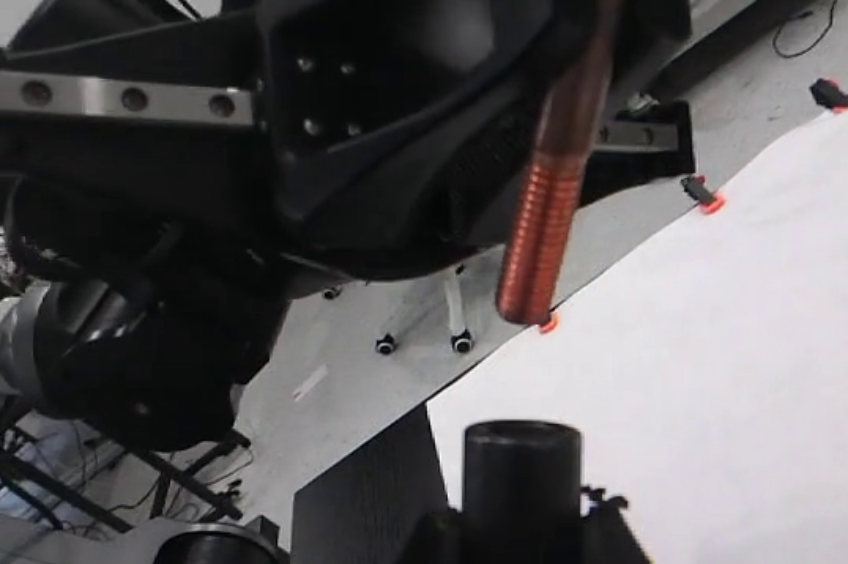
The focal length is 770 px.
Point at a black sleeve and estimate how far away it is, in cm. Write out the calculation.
Pixel: (520, 471)
Edge pixels: (461, 548), (579, 552)
Apparent span = sqrt((579 - 461)**2 + (552 - 548)**2) = 118 px
Real span ~ 1.6 cm
Depth = focal length * real span / apparent span = 770 * 1.6 / 118 = 10.4 cm
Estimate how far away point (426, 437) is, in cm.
64.8
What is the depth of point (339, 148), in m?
0.134
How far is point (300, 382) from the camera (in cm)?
257.6
